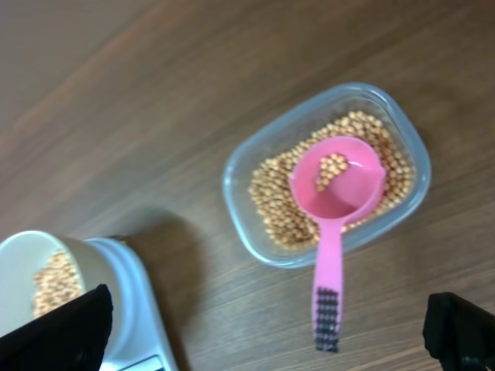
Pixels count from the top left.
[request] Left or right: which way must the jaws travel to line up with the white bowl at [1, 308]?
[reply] Left.
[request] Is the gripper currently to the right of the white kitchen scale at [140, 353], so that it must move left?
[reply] Yes.
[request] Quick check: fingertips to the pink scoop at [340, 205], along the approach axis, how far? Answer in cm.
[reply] 18.2 centimetres.
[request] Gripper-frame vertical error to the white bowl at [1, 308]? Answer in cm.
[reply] 21.2 centimetres down.
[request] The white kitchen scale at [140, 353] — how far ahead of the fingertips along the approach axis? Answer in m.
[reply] 0.184 metres.
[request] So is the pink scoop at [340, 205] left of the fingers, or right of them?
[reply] Right.
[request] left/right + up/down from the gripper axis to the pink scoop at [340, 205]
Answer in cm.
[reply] 5.6 centimetres right; 6.4 centimetres down.
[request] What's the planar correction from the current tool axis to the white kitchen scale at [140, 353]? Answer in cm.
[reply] 14.9 centimetres left; 25.1 centimetres down.
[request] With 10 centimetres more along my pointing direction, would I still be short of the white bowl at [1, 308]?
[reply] Yes.
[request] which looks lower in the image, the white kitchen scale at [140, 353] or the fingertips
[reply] The white kitchen scale at [140, 353].
